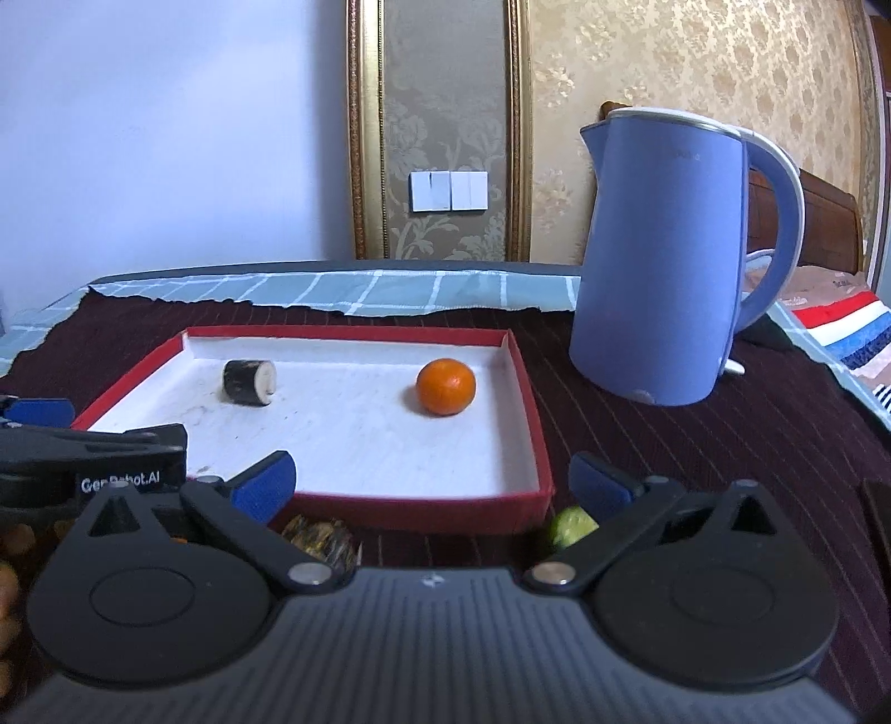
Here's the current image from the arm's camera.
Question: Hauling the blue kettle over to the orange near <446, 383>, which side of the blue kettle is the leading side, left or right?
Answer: left

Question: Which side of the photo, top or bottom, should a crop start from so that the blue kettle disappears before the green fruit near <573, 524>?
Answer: top

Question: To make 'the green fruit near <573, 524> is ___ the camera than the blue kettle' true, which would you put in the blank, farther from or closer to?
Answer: closer to

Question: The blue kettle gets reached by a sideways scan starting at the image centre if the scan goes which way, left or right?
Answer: right

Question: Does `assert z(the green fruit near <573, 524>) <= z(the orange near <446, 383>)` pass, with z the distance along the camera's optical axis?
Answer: yes

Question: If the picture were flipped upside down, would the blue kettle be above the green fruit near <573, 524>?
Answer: no

